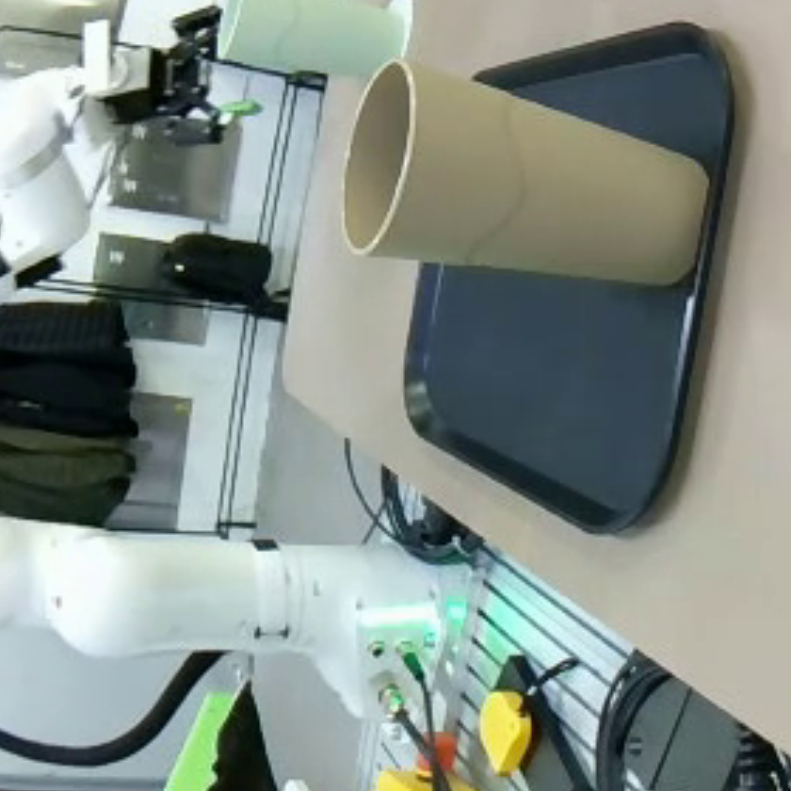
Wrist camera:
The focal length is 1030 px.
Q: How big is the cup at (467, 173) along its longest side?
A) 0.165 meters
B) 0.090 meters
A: A)
